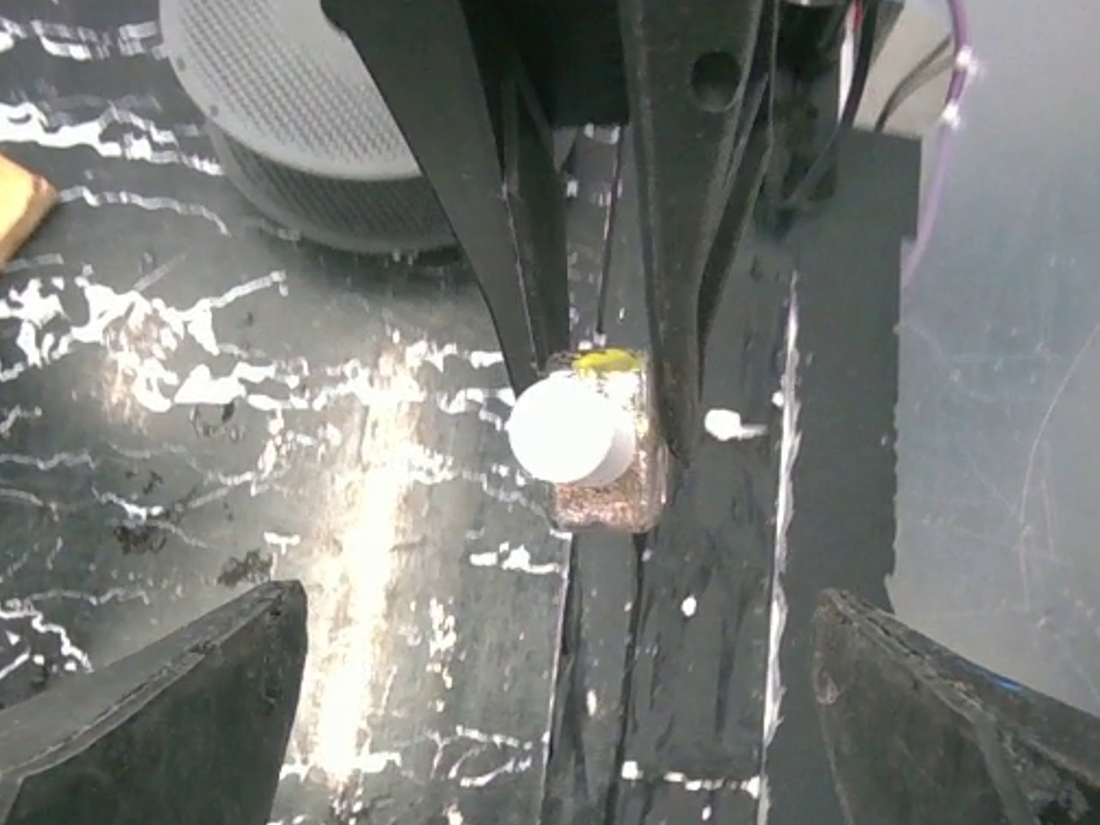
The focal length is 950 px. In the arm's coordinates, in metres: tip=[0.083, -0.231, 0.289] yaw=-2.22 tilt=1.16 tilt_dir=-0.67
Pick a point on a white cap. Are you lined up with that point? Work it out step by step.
White cap: pixel (568, 428)
Spot straight below the gripper: (517, 710)
Gap right in the image ≈ 0.001 m
Gap up in the image ≈ 0.023 m
Image right, in the arm's axes = (cos(yaw), sin(yaw)) = (cos(-2.22), sin(-2.22)) = (-0.605, -0.797)
Image up, in the arm's axes = (-sin(yaw), cos(yaw)) = (0.797, -0.605)
Move = gap right · image right + gap up · image up = 0.001 · (-0.605, -0.797) + 0.023 · (0.797, -0.605) = (0.018, -0.015) m
Goal = tip + move = (0.083, -0.231) + (0.018, -0.015) = (0.101, -0.246) m
Distance to move = √(0.018² + (-0.015)²) = 0.023 m
Lined up (within 0.02 m)? 0.023 ≥ 0.02, so no
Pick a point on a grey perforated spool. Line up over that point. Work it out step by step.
Grey perforated spool: pixel (317, 160)
Spot straight below the gripper: (517, 710)
Gap right in the image ≈ -0.092 m
Gap up in the image ≈ 0.227 m
Image right, in the arm's axes = (cos(yaw), sin(yaw)) = (cos(-2.22), sin(-2.22)) = (-0.605, -0.797)
Image up, in the arm's axes = (-sin(yaw), cos(yaw)) = (0.797, -0.605)
Move = gap right · image right + gap up · image up = -0.092 · (-0.605, -0.797) + 0.227 · (0.797, -0.605) = (0.237, -0.064) m
Goal = tip + move = (0.083, -0.231) + (0.237, -0.064) = (0.320, -0.295) m
Distance to move = √(0.237² + (-0.064)²) = 0.245 m
Already lined up (within 0.02 m)? 0.245 ≥ 0.02, so no
